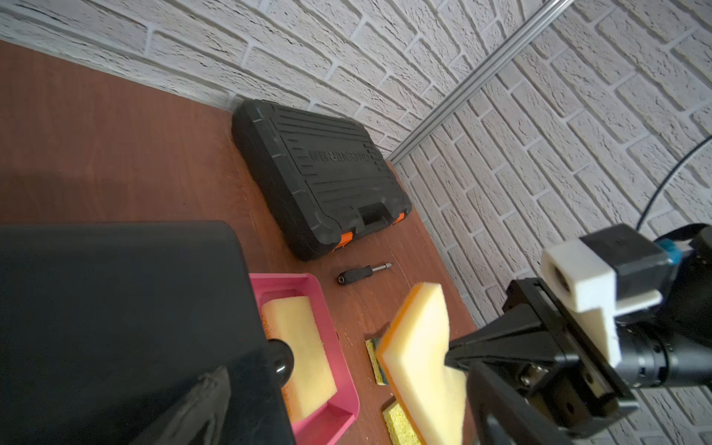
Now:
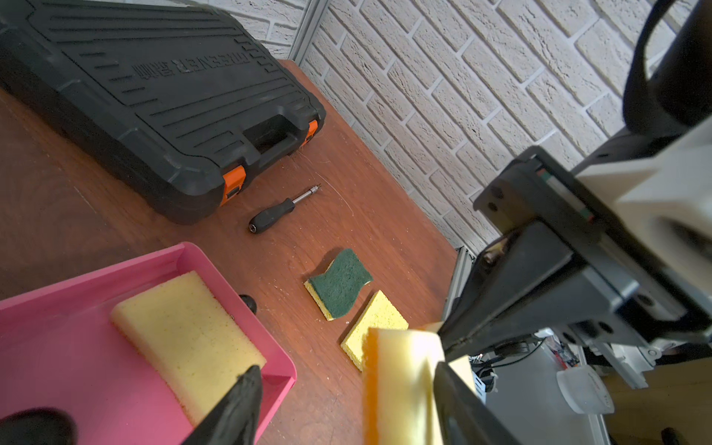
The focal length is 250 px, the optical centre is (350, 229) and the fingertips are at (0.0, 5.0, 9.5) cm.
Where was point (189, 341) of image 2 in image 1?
[300, 347]
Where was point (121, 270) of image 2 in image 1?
[273, 278]
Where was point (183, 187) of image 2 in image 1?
[318, 236]
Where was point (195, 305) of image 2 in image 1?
[304, 322]
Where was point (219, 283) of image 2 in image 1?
[322, 312]
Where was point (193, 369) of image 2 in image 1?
[299, 369]
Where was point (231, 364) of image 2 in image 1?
[318, 379]
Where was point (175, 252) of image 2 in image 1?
[301, 278]
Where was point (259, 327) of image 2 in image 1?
[340, 357]
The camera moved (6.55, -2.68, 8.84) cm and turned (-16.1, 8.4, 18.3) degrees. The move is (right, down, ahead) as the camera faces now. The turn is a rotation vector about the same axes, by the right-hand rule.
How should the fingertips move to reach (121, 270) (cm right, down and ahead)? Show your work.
In image 1: (273, 278)
Lens distortion: small
Corrected for the turn = (273, 278) rotated by (16.1, -8.4, -18.3) degrees = (243, 237)
Disparity in x = 243 - 121 = 122 px
Pixels from centre = 243 - 350 = -107 px
Depth = (focal length × move right - pixels from centre × move ahead) / disparity = (250 × 6.55 - (-107) × 8.84) / 122 = (1637.5 - (-945.88)) / 122 = 2583.38 / 122 = 21.2 cm
Right of the camera ≈ -19.5 cm
Down from the camera ≈ 3.2 cm
From the fingertips = (right, down, depth) - fingertips = (-19.5, 3.2, 21.2) - (0.0, 5.0, 9.5) = (-19.5, -1.8, 11.7) cm
Between the fingers? no
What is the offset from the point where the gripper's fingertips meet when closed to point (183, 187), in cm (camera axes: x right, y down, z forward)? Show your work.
In image 1: (318, 236)
Lens distortion: small
Corrected for the turn = (318, 236) rotated by (16.1, -8.4, -18.3) degrees = (271, 181)
Disparity in x = 271 - 183 = 88 px
Pixels from centre = 271 - 350 = -79 px
Depth = (focal length × move right - pixels from centre × move ahead) / disparity = (250 × 6.55 - (-79) × 8.84) / 88 = (1637.5 - (-698.36)) / 88 = 2335.86 / 88 = 26.5 cm
Right of the camera ≈ -17.7 cm
Down from the camera ≈ -4.2 cm
From the fingertips = (right, down, depth) - fingertips = (-17.7, -4.2, 26.5) - (0.0, 5.0, 9.5) = (-17.7, -9.2, 17.0) cm
Between the fingers? no
